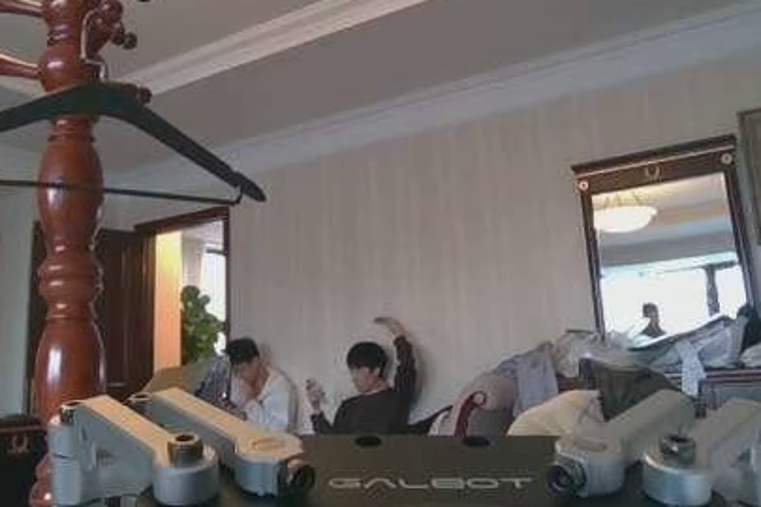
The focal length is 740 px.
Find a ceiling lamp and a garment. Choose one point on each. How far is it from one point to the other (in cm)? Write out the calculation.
Ceiling lamp: pixel (626, 215), depth ~ 349.7 cm
Garment: pixel (380, 412), depth ~ 379.5 cm
Difference in the image plane ~ 155.3 cm
Depth difference = 379.5 - 349.7 = 29.8 cm
Distance = sqrt(difference in the image plane**2 + depth difference**2) = sqrt(155.3**2 + 29.8**2) = 158.1 cm
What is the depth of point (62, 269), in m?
0.90
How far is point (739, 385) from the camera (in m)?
2.73
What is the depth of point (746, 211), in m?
3.24
